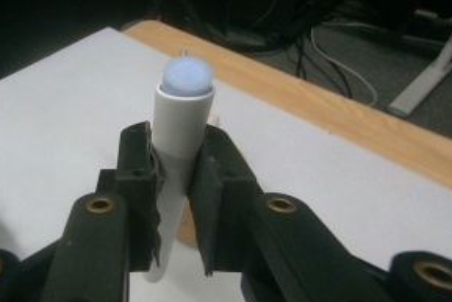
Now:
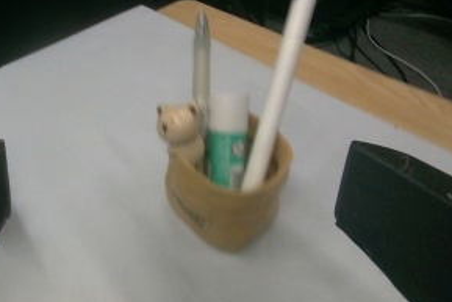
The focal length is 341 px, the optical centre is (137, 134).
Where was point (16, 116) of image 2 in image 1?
out of view
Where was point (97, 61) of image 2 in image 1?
[71, 82]
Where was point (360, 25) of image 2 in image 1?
[305, 34]
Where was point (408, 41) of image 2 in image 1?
[347, 47]
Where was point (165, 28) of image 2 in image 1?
[131, 49]
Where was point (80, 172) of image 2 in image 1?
[64, 187]
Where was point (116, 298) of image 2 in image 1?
hidden
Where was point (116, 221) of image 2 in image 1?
hidden
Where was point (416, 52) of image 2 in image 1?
[354, 57]
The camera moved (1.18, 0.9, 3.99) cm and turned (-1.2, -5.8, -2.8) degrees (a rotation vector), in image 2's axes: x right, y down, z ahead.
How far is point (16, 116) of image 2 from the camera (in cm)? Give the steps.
Match in image 1: out of view, so can't triangulate
Depth ≈ 39.1 cm
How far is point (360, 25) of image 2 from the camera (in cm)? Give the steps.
Match in image 1: (305, 34)
Lens distortion: small
Corrected for the turn = (305, 34) rotated by (1.2, 5.8, 2.8) degrees = (357, 30)
Parallax in y = 30 − 25 = 5 px, too small to triangulate
Depth ≈ 153.1 cm
